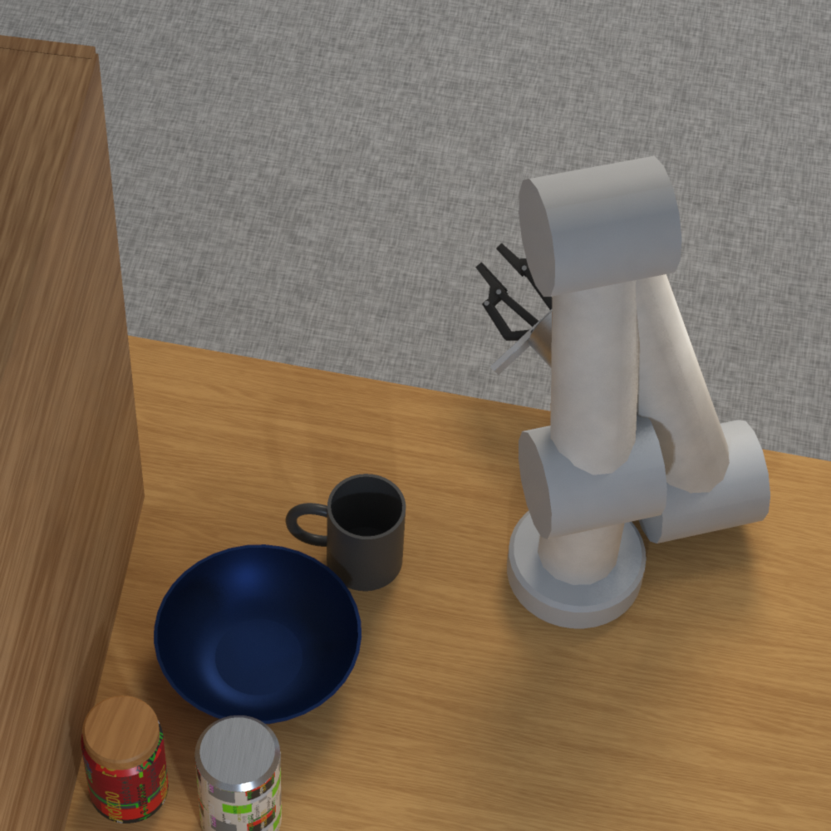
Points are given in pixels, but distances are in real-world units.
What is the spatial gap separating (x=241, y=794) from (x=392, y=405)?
48.3 cm

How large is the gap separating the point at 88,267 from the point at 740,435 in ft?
2.052

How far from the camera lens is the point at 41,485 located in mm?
1603

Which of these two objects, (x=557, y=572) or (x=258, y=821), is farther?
(x=557, y=572)

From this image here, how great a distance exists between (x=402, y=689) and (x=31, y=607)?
17.13 inches

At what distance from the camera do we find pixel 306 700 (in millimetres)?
1926

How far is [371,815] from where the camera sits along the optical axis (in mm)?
1885

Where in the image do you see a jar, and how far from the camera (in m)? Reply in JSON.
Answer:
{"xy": [125, 759], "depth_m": 1.786}

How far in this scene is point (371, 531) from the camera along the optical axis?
2.041 meters

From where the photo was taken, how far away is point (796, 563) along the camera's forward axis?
2.043 m

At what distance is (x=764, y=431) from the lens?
10.127ft

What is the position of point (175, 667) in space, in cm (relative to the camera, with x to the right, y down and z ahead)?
(-20.1, 21.1, 192.9)

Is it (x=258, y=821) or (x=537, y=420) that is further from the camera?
(x=537, y=420)

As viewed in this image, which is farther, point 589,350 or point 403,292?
point 403,292

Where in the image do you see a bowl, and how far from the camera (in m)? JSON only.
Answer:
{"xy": [258, 633], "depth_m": 1.976}

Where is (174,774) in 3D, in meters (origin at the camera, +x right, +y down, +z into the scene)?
(-0.199, 0.297, 1.900)

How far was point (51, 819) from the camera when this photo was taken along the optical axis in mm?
1805

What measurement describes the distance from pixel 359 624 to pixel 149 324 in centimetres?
129.2

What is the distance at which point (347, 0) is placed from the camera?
3.534 m
